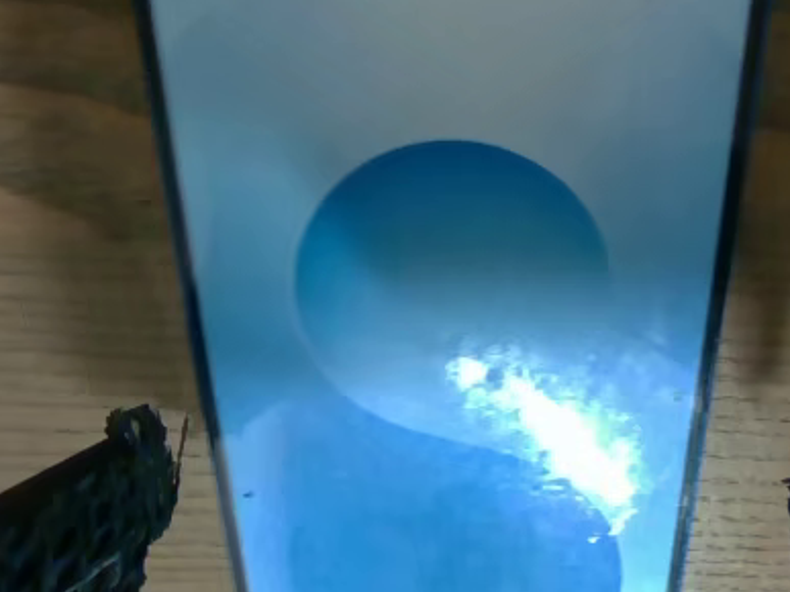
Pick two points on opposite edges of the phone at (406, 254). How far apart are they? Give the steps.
Physical span: about 8.1 cm
Endpoints: (178, 254), (729, 254)
Apparent span = 729 - 178 = 551 px
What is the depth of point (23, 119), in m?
0.090
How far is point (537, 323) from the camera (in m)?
0.100
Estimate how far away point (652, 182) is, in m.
0.094
